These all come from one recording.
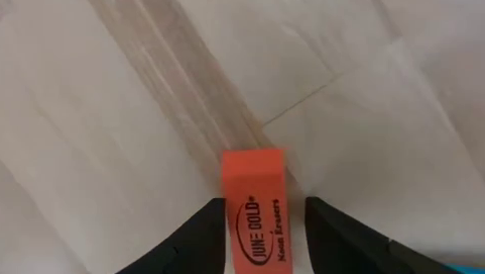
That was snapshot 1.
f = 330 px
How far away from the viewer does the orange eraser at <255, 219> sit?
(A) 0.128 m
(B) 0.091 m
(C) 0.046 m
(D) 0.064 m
B
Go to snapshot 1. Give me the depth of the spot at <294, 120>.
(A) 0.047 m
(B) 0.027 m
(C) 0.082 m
C
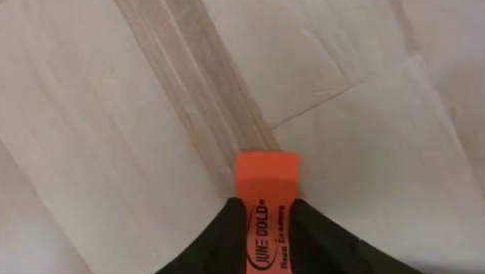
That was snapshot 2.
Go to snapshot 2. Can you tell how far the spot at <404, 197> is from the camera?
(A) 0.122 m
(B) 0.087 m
B
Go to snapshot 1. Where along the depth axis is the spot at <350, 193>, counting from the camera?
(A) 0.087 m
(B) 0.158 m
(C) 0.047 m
A
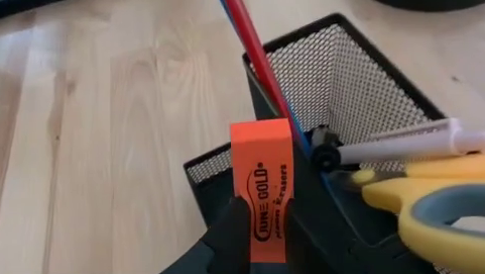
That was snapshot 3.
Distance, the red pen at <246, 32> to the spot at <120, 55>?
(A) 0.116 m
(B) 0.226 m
B
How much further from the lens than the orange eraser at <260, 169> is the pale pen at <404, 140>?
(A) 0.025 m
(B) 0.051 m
A
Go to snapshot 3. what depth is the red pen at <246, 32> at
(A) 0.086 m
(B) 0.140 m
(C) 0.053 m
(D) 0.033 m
B
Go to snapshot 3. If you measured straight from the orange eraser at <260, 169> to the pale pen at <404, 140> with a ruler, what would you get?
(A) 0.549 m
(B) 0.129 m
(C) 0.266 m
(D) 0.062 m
D
